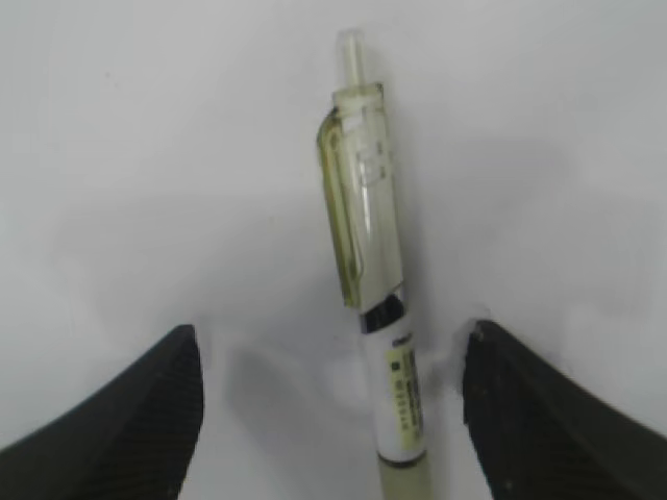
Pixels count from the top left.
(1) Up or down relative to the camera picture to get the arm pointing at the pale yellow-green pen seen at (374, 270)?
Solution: Up
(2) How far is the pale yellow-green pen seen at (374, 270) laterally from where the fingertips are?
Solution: Right: 10 mm
